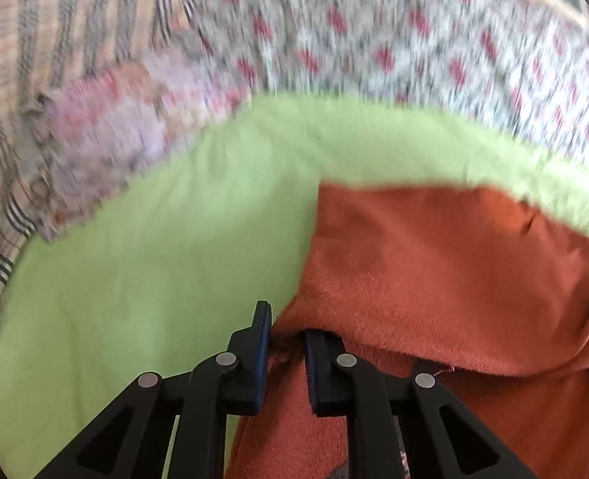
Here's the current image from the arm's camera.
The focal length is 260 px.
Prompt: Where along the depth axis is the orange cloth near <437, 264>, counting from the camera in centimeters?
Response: 17 cm

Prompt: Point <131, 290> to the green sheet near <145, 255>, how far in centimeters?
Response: 5 cm

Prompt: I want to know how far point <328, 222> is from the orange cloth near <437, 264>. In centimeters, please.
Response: 10 cm

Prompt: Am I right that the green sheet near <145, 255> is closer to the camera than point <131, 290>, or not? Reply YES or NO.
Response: NO

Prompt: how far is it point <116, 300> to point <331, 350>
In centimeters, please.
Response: 22 cm

